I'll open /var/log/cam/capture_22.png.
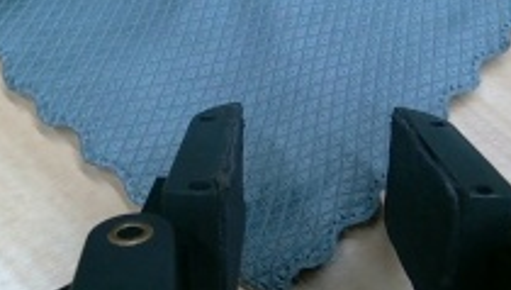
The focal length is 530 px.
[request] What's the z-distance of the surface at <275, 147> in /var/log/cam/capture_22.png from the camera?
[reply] Approx. 4.2 inches
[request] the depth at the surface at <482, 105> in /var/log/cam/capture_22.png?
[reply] Approx. 4.9 inches
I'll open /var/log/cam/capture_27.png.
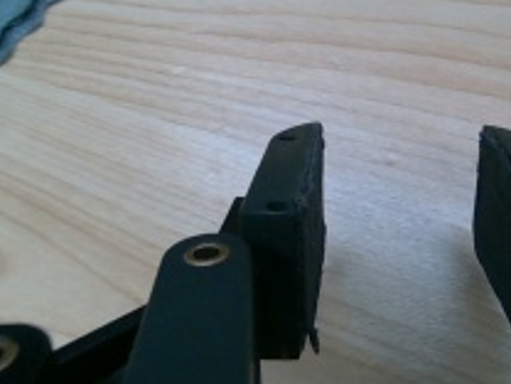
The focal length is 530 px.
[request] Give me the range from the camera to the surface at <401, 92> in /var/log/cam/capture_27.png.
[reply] Approx. 5.2 inches
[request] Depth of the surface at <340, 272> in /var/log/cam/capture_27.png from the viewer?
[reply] Approx. 4.6 inches
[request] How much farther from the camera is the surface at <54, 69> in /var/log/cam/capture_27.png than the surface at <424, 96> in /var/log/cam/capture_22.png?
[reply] 1.8 inches
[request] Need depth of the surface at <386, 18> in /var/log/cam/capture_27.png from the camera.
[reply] Approx. 5.7 inches
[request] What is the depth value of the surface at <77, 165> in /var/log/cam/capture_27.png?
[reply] Approx. 5.7 inches
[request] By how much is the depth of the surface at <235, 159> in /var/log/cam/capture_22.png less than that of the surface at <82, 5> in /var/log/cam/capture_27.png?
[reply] 3.6 inches
